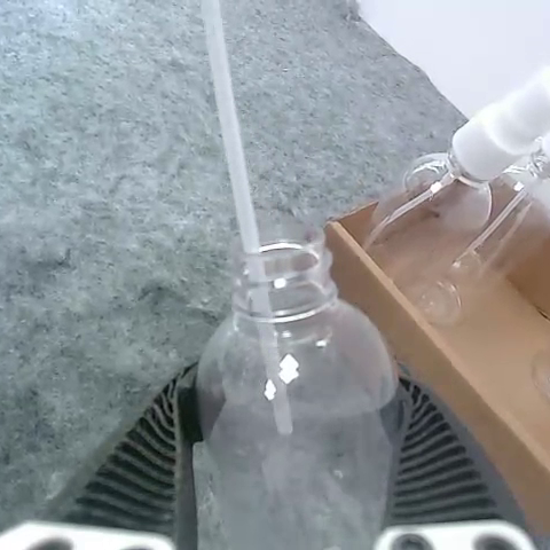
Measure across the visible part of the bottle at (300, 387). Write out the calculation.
Real size ≈ 4.2 cm
Edges: (197, 387), (395, 387)
Apparent size = 395 - 197 = 198 px
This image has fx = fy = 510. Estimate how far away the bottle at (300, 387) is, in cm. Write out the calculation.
Distance = focal length × real size / apparent size = 510 × 4.2 / 198 = 10.8 cm
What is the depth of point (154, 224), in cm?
24.7
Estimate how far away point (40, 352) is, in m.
0.194
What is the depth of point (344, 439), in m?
0.103
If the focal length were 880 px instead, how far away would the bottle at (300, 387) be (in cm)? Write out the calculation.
Distance = focal length × real size / apparent size = 880 × 4.2 / 198 = 18.7 cm
